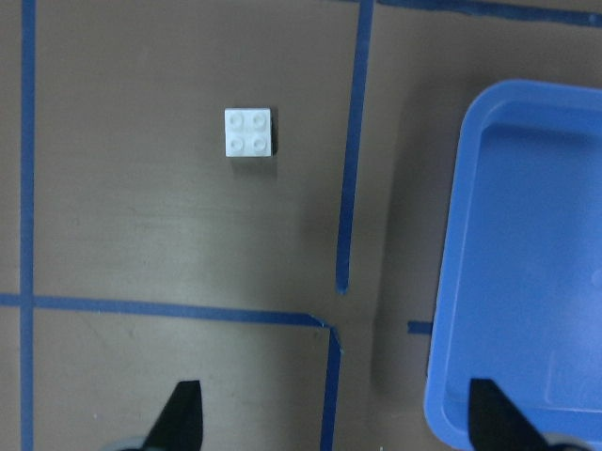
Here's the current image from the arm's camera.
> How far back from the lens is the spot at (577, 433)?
Around 35.0 cm.
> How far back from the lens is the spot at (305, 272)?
Around 33.7 cm.
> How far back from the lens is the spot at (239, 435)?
Around 35.3 cm.
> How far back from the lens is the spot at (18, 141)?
Around 32.1 cm.
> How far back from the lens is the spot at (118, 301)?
Around 33.8 cm.
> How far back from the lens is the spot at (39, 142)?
Around 32.1 cm.
